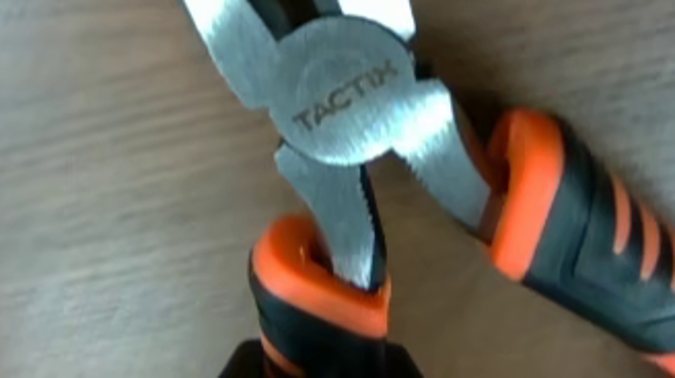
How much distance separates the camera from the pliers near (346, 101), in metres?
0.069
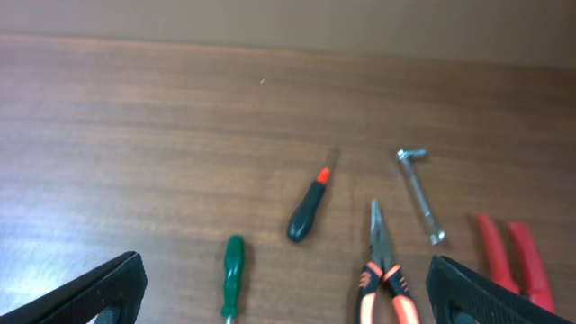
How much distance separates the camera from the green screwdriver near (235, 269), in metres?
0.262
